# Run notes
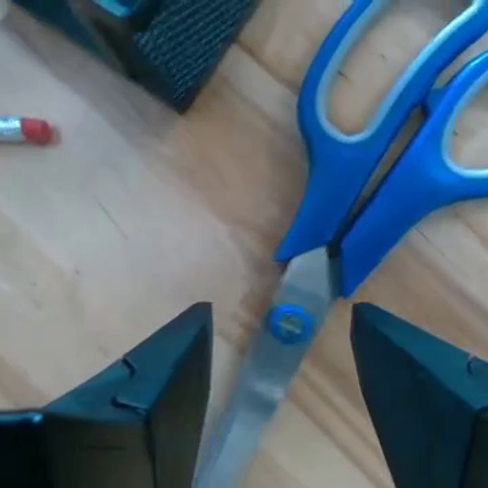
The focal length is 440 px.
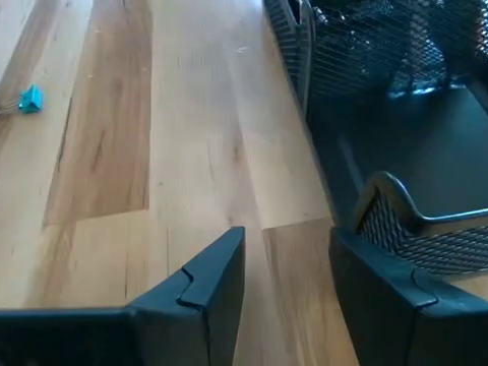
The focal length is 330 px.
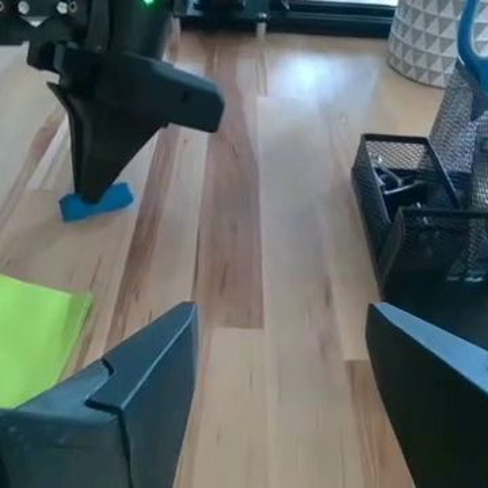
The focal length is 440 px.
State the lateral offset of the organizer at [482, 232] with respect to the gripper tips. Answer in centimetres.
Right by 13.1 cm
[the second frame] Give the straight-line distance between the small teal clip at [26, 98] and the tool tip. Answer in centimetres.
16.0 cm
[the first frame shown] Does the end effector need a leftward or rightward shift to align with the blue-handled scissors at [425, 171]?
Right
